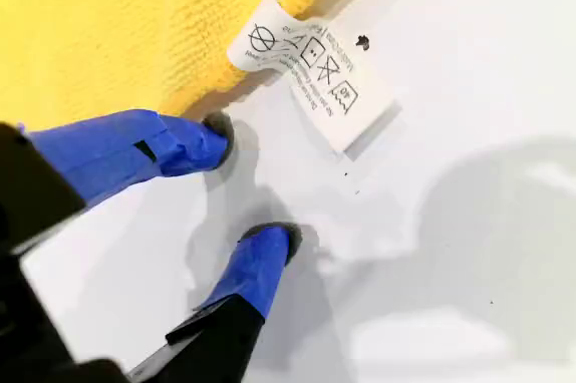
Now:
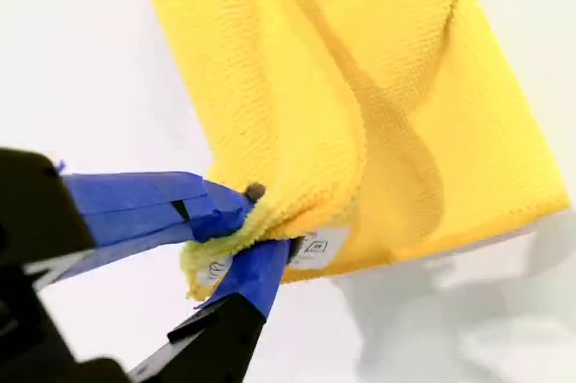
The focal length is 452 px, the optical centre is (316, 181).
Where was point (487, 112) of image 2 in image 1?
out of view
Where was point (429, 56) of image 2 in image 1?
out of view
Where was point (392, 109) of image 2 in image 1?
out of view
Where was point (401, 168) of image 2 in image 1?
out of view
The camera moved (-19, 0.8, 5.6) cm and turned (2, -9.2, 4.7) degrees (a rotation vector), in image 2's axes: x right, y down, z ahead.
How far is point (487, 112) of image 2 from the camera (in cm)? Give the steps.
Same point in image 1: out of view, so can't triangulate
Depth by eye ~ 16.7 cm
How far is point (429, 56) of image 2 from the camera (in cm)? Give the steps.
Same point in image 1: out of view, so can't triangulate
Depth by eye ~ 17.3 cm
